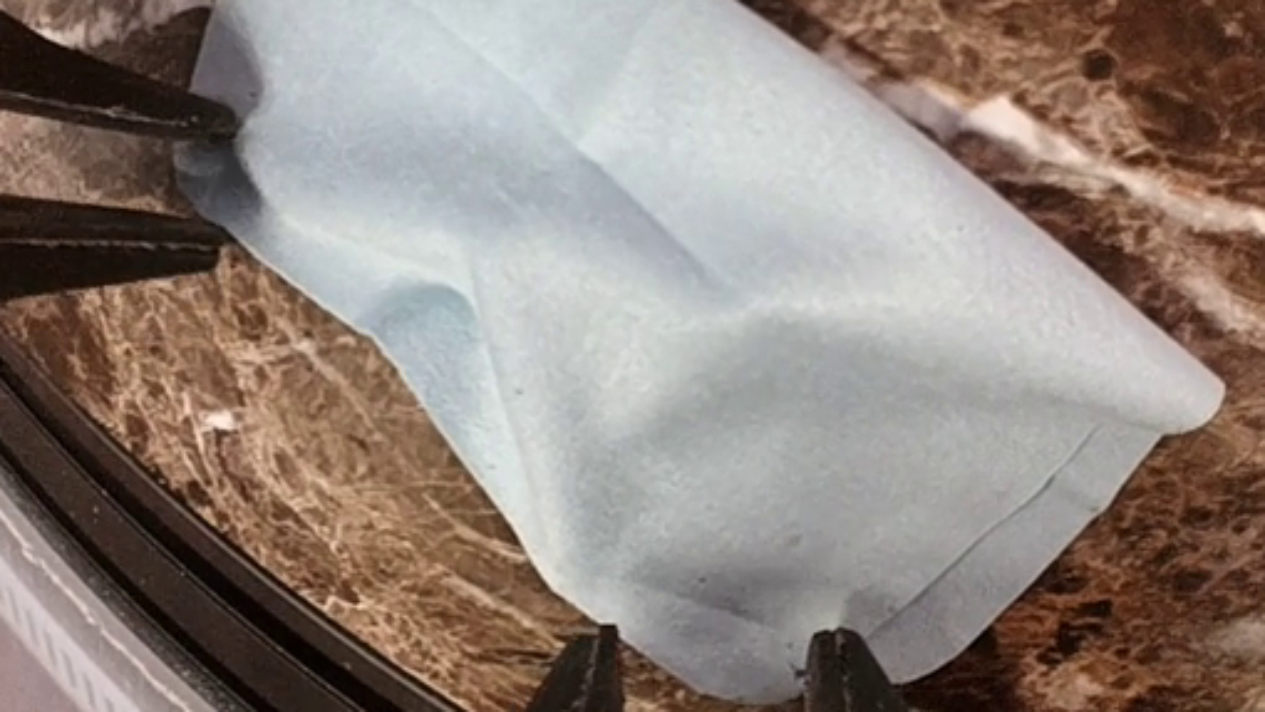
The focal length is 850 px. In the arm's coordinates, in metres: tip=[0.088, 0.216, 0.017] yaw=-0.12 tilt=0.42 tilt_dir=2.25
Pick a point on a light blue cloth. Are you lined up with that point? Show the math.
Light blue cloth: at (775, 385)
Where the gripper would land: (735, 631)
Error right in the picture ≈ 0.006 m
Error up in the picture ≈ 0.036 m
Picture right, in the arm's axes = (cos(yaw), sin(yaw)) = (cos(-0.12), sin(-0.12)) = (0.993, -0.120)
Picture up, in the arm's axes = (-sin(yaw), cos(yaw)) = (0.120, 0.993)
Move = error right × picture right + error up × picture up = 0.006 × (0.993, -0.120) + 0.036 × (0.120, 0.993) = (0.010, 0.035) m
New position = tip + move = (0.088, 0.216) + (0.010, 0.035) = (0.098, 0.251) m
Distance to move = √(0.010² + 0.035²) = 0.036 m
Lined up (within 0.02 m)? 0.036 ≥ 0.02, so no
